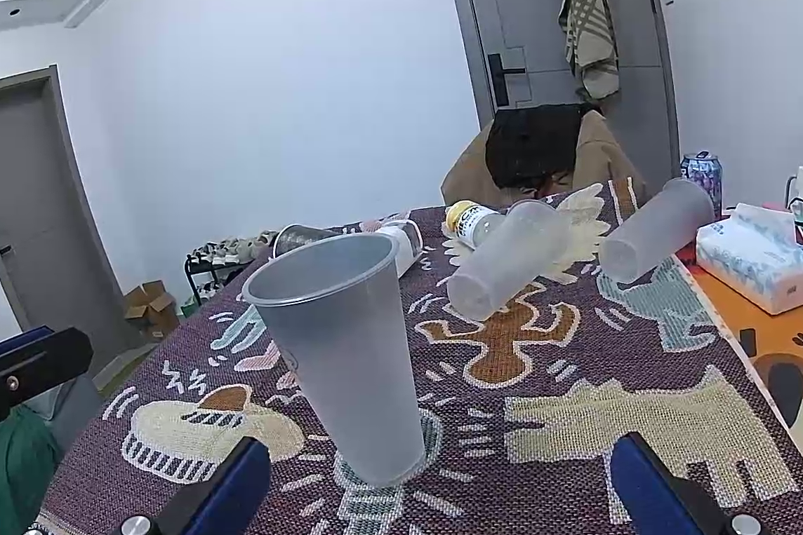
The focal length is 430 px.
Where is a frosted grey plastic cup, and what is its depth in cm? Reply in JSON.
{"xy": [327, 302], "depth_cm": 19.1}
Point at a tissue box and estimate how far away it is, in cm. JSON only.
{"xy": [752, 252], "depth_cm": 35.7}
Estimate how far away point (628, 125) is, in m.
1.638
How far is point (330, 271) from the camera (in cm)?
25.9
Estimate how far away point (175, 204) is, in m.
2.113
